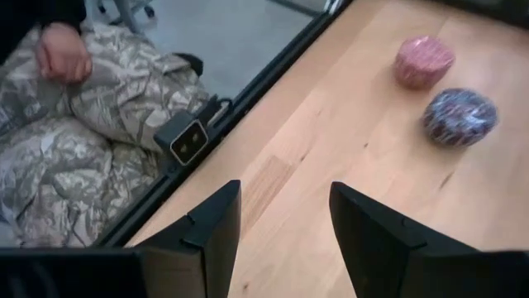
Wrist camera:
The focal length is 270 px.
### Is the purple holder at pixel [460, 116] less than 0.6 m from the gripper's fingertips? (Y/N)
Y

